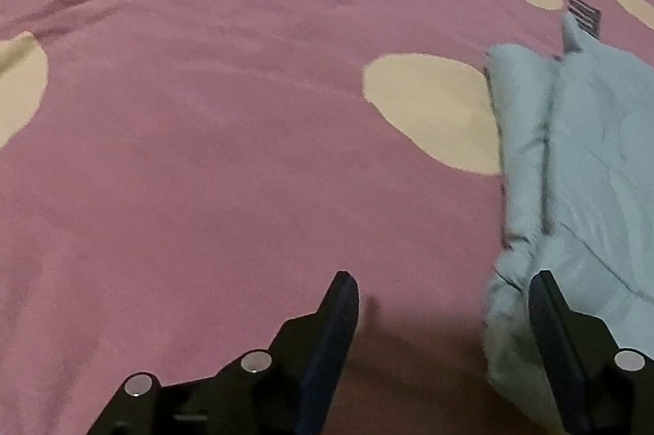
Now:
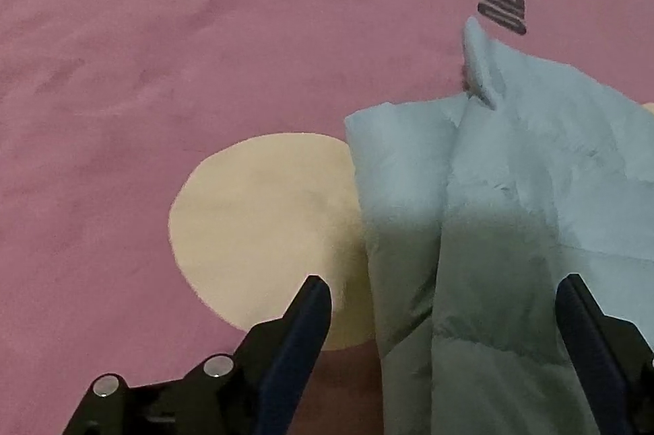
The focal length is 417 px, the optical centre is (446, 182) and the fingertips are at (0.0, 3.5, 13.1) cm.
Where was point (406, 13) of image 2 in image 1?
[515, 13]
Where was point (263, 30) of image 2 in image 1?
out of view
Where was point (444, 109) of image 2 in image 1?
[548, 59]
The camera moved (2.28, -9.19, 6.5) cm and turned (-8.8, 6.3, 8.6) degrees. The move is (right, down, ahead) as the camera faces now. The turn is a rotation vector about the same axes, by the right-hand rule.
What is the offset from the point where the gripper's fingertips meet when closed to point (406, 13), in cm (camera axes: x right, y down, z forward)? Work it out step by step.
In image 1: (515, 13)
Lens distortion: too large to triangulate
Depth ≈ 24.4 cm
Right of the camera ≈ -2.5 cm
Down from the camera ≈ -10.5 cm
Offset = (right, down, depth) − fingertips = (-2.5, -10.5, 24.4) − (0.0, 3.5, 13.1) = (-2.5, -14.0, 11.3) cm
Would the fingertips close on that exact spot? no
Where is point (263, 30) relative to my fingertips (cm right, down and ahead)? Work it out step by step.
In image 1: out of view, so can't triangulate
Depth ≈ 19.3 cm
Right of the camera ≈ -9.6 cm
Down from the camera ≈ -7.9 cm
Offset = (right, down, depth) − fingertips = (-9.6, -7.9, 19.3) − (0.0, 3.5, 13.1) = (-9.6, -11.4, 6.2) cm
Would the fingertips close on that exact spot? no
